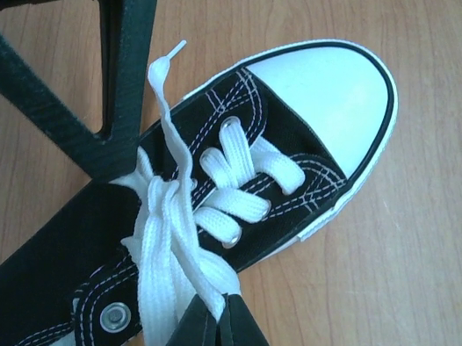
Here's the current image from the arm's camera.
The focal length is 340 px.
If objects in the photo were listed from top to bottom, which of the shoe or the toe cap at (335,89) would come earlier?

the toe cap

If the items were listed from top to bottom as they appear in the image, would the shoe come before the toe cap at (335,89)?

no

